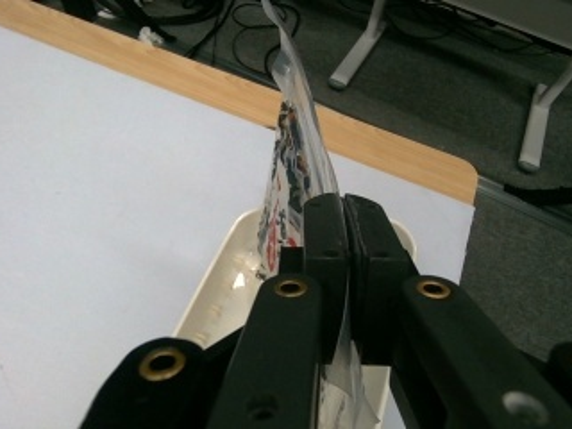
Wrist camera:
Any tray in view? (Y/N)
Y
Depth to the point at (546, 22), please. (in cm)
122.7 centimetres
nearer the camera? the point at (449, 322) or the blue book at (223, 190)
No blue book visible
